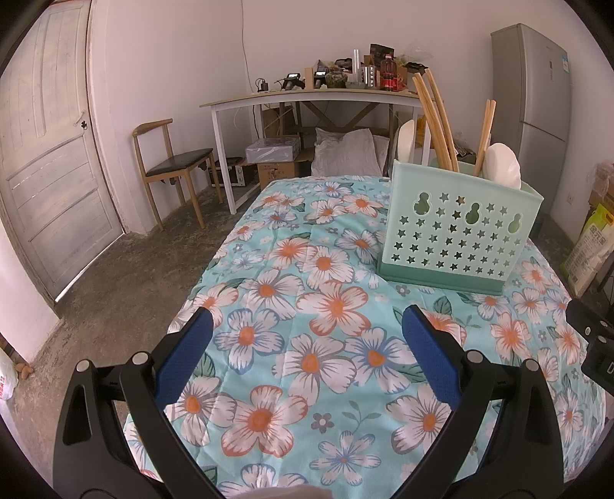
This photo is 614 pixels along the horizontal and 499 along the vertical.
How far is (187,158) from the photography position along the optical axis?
125.4cm

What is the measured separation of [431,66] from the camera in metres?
1.44

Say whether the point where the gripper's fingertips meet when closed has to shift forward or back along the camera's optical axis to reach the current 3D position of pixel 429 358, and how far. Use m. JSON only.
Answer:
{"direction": "back", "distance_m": 0.057}

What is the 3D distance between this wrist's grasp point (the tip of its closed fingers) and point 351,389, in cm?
9.6

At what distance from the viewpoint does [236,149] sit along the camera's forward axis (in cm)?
211.6

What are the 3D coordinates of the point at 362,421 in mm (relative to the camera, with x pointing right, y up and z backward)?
(42, -137, -141)

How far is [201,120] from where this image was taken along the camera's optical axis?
163.2 cm

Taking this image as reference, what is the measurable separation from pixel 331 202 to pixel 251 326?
25.5 cm

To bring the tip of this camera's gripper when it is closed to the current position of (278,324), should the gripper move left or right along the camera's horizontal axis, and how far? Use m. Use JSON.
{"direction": "left", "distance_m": 0.029}

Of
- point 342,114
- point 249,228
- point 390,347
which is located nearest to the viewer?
point 390,347

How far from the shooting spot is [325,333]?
0.680ft

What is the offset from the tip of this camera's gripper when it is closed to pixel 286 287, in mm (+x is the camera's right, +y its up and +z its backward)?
(-24, -11, -116)

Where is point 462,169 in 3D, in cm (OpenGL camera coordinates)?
(18.2, 8.8, -22.6)

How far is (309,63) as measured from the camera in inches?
68.87

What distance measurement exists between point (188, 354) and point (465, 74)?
2.53 m

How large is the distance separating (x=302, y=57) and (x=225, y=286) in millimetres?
2358

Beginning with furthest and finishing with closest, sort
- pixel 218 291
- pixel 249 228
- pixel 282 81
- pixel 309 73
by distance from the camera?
pixel 282 81
pixel 309 73
pixel 249 228
pixel 218 291

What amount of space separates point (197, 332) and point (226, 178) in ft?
4.49

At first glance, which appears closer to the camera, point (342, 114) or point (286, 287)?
point (286, 287)

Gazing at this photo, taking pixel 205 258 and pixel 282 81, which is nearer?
pixel 205 258

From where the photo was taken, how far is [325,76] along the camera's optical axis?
1.13 meters

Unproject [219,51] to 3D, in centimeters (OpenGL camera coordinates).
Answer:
(-83.4, 180.1, -153.2)

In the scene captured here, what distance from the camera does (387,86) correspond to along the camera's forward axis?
1117 millimetres

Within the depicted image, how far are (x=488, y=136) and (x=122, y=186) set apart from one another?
1738 mm

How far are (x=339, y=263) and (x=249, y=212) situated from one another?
9.47 inches

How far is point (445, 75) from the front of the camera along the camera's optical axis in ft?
4.74

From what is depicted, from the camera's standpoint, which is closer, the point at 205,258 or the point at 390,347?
the point at 390,347
